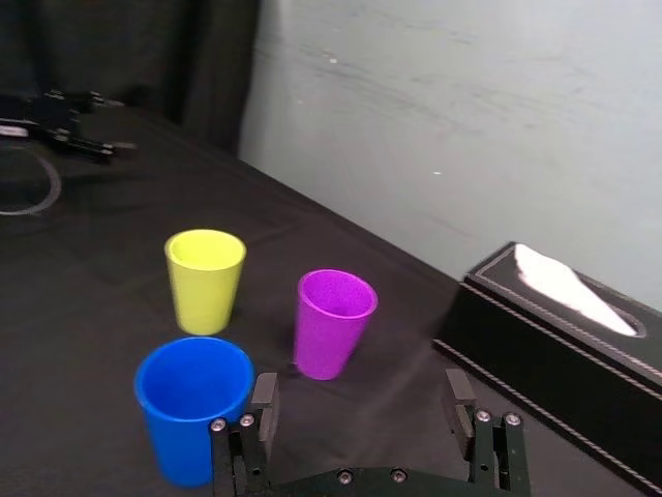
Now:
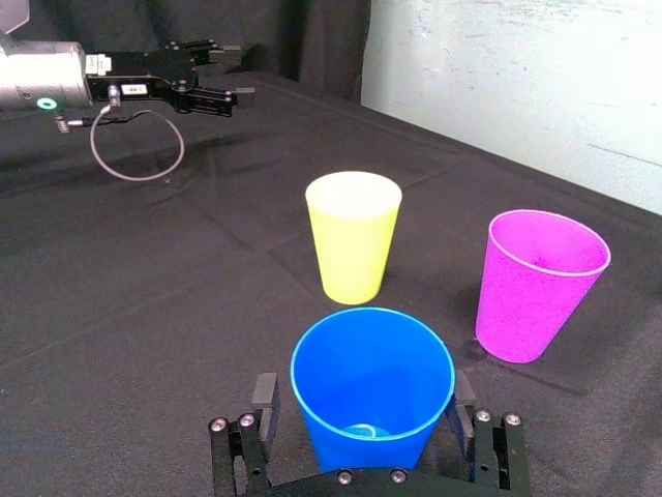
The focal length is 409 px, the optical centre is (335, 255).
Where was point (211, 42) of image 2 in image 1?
[93, 94]
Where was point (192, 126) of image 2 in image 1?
[68, 162]
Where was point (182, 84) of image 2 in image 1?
[62, 133]
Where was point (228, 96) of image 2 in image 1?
[108, 149]
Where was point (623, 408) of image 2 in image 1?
[384, 409]
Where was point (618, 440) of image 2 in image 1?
[375, 429]
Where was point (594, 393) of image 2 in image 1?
[368, 400]
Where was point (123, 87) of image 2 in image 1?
[1, 128]
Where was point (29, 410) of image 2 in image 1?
out of view
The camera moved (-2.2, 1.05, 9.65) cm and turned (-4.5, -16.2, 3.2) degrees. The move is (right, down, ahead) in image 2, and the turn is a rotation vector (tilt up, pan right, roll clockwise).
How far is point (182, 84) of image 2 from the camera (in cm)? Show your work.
In image 1: (62, 133)
Lens distortion: small
Without the rotation = (62, 133) rotated by (4.5, 16.2, -3.2) degrees = (196, 127)
Shift in y = 127 - 84 = 43 px
Pixels from centre = 127 - 255 = -128 px
Depth = (focal length * move down - pixels from centre * move ahead) / shift = (409 * 1.05 - (-128) * 9.65) / 43 = (429.45 - (-1235.2)) / 43 = 1664.65 / 43 = 38.7 cm
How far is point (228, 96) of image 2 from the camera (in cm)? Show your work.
In image 1: (108, 149)
Lens distortion: small
Without the rotation = (108, 149) rotated by (4.5, 16.2, -3.2) degrees = (233, 136)
Shift in y = 136 - 96 = 40 px
Pixels from centre = 136 - 255 = -119 px
Depth = (focal length * move down - pixels from centre * move ahead) / shift = (409 * 1.05 - (-119) * 9.65) / 40 = (429.45 - (-1148.35)) / 40 = 1577.8 / 40 = 39.4 cm
